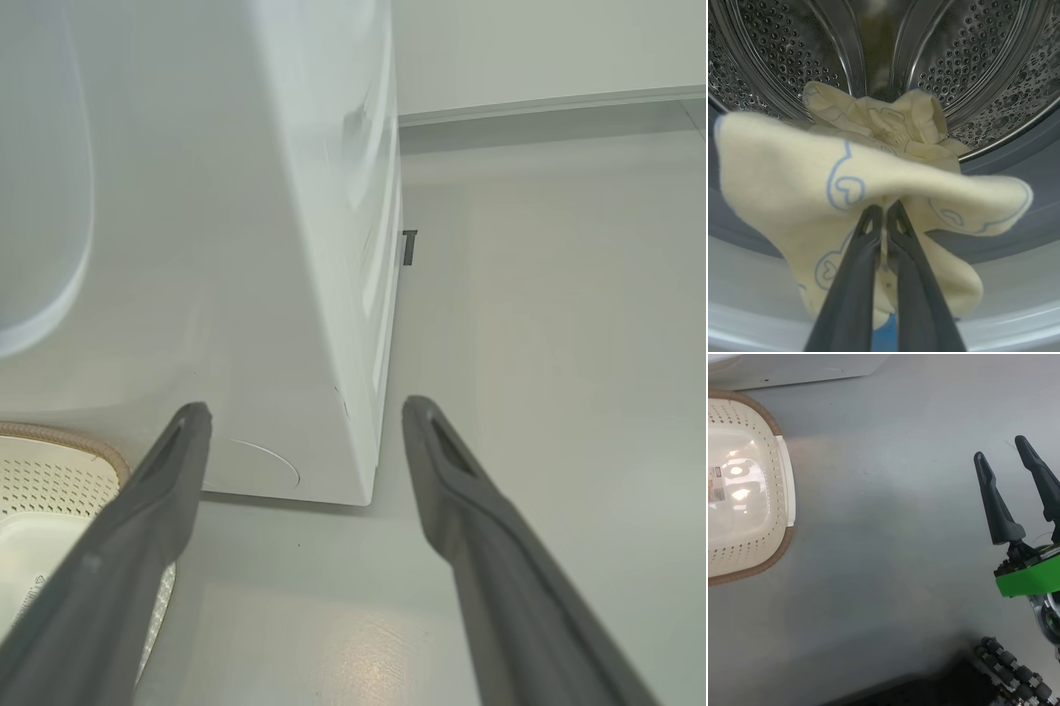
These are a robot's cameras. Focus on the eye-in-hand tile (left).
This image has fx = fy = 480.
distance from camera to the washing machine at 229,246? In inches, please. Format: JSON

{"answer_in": 9.3}

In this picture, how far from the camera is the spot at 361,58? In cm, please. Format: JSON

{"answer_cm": 34.3}

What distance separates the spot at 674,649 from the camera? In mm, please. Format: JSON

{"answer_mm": 366}

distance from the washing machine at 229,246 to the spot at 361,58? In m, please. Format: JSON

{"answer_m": 0.193}

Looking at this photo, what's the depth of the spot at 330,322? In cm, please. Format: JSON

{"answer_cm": 27.8}

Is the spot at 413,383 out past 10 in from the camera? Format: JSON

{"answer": true}

